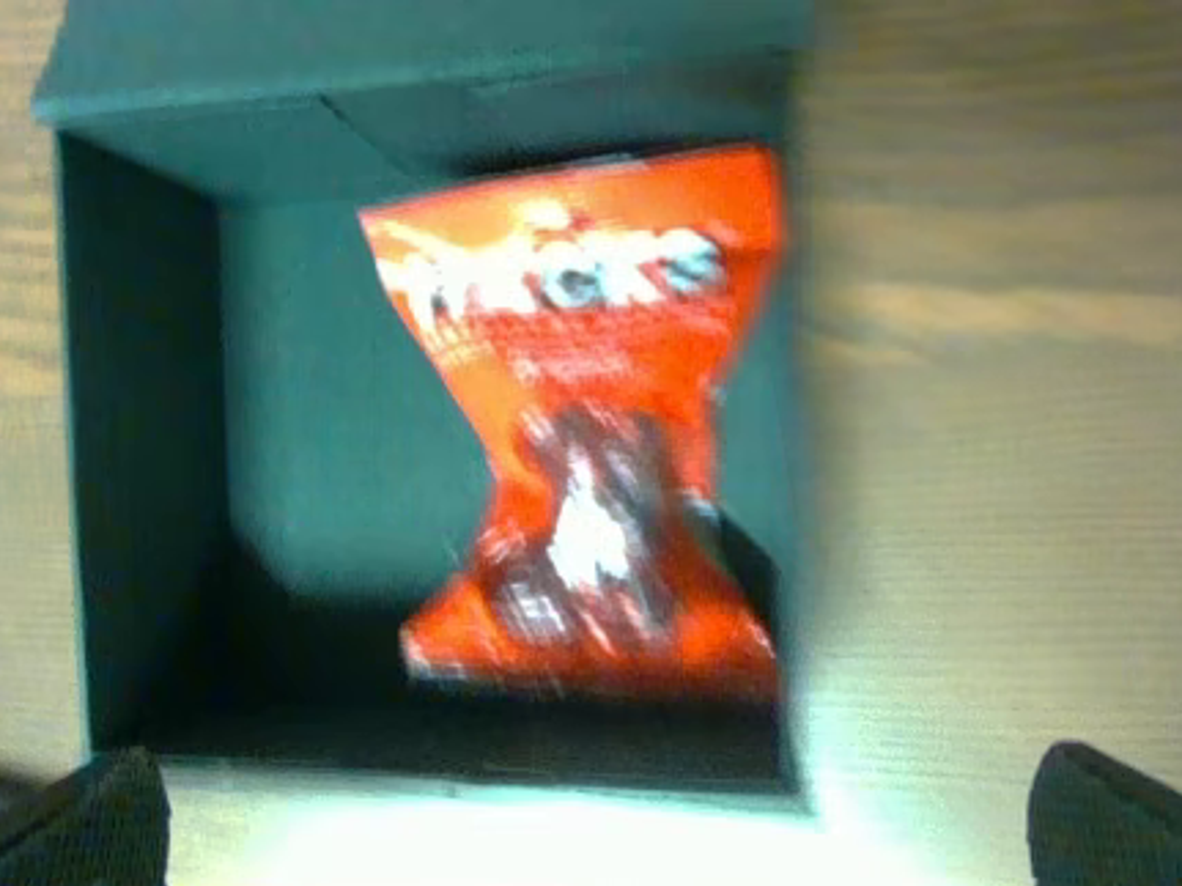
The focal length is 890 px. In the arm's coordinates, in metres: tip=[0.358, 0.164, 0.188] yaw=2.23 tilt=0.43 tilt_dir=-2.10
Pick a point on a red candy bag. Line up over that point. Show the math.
Red candy bag: pixel (574, 278)
Where the gripper would land: (685, 597)
Gap right in the picture ≈ -0.032 m
Gap up in the picture ≈ 0.089 m
Picture right, in the arm's axes = (cos(yaw), sin(yaw)) = (cos(2.23), sin(2.23)) = (-0.612, 0.790)
Picture up, in the arm's axes = (-sin(yaw), cos(yaw)) = (-0.790, -0.612)
Move = gap right × picture right + gap up × picture up = -0.032 × (-0.612, 0.790) + 0.089 × (-0.790, -0.612) = (-0.051, -0.080) m
Target = tip + move = (0.358, 0.164) + (-0.051, -0.080) = (0.307, 0.084) m
Distance to move = √((-0.051)² + (-0.080)²) = 0.095 m
Lined up already (within 0.02 m)? 0.095 ≥ 0.02, so no
